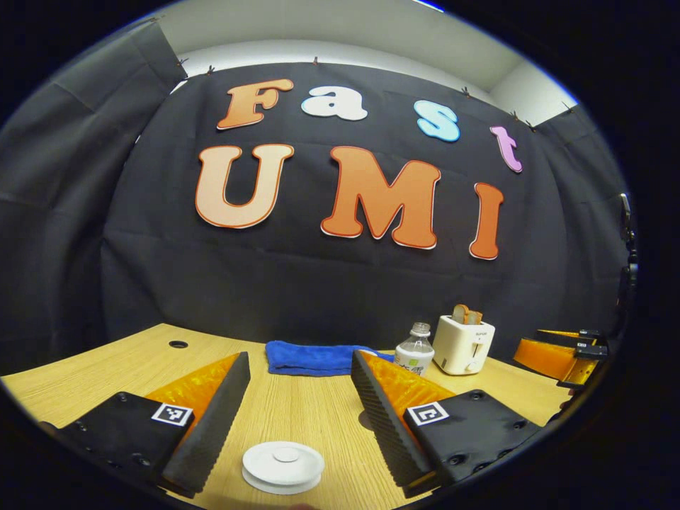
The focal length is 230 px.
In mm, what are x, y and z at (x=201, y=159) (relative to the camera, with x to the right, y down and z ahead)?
(-457, -383, 609)

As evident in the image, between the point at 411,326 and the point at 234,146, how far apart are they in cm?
91.1

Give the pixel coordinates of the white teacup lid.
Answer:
(282, 465)

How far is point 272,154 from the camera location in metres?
0.645

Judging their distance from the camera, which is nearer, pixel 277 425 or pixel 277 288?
pixel 277 425

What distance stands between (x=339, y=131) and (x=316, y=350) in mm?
793

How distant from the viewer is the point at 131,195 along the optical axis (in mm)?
496

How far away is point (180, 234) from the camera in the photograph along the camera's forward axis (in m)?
0.588

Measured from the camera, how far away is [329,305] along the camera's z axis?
674mm

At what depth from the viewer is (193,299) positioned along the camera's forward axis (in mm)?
600

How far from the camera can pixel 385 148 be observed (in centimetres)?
70.2

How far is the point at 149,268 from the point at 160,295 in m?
0.112

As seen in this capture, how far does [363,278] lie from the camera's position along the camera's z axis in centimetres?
68.7

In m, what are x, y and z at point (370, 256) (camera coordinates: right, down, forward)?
(0.095, 0.003, 0.688)

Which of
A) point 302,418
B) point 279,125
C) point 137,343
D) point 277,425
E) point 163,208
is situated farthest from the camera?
point 279,125

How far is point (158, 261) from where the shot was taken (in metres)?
0.563

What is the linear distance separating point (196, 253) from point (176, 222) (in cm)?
14.5
